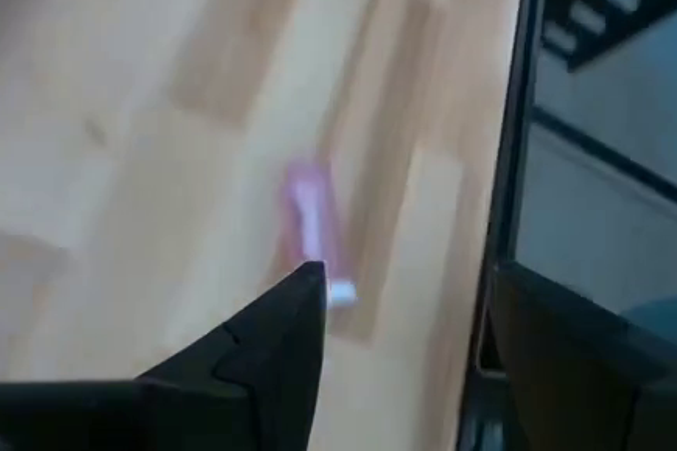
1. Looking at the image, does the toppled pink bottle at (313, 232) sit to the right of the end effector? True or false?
False.
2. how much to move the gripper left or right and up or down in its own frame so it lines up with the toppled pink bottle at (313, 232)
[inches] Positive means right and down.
-1.3, 1.5
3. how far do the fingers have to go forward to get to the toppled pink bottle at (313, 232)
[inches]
4.4
